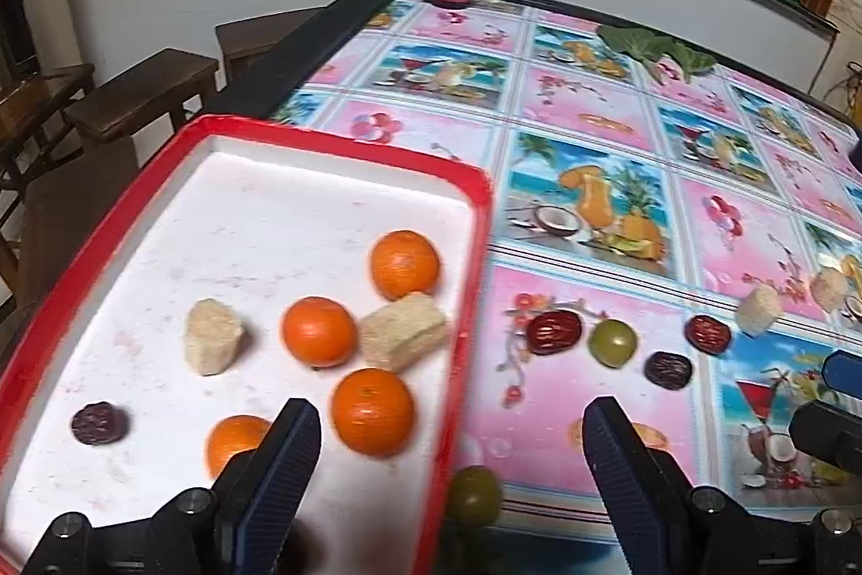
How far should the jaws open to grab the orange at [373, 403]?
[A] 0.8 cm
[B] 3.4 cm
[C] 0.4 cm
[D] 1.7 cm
B

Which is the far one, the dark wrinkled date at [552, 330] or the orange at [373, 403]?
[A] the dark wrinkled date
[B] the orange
A

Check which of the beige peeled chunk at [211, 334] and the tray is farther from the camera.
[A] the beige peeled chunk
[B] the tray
B

